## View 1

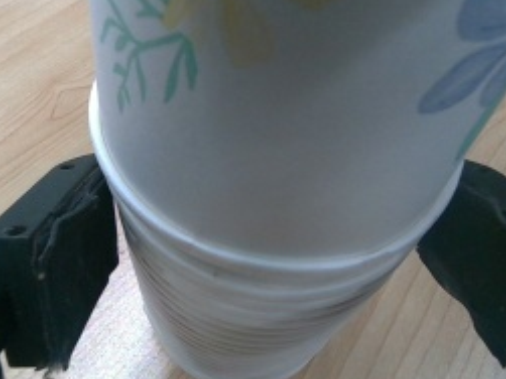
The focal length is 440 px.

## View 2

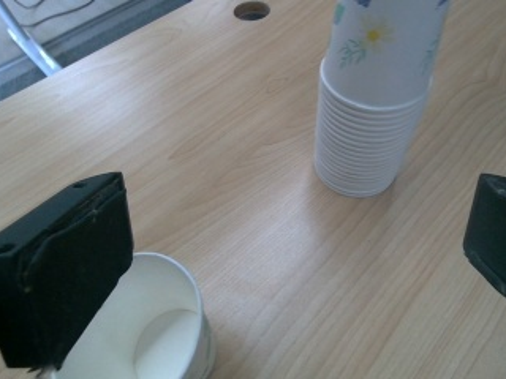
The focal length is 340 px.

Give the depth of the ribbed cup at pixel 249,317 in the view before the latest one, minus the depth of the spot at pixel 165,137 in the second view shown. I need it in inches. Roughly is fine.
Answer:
-10 inches
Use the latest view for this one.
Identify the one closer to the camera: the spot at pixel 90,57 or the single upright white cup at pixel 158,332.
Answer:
the single upright white cup at pixel 158,332
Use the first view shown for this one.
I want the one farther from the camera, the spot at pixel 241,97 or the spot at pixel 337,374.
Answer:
the spot at pixel 337,374
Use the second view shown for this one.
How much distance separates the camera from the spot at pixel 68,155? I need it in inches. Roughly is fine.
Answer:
13 inches
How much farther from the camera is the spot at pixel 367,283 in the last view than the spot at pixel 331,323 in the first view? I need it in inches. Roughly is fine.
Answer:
6 inches
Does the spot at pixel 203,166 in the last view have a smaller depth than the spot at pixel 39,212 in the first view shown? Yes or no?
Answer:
no
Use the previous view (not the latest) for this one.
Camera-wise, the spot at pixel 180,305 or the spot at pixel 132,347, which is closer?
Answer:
the spot at pixel 180,305
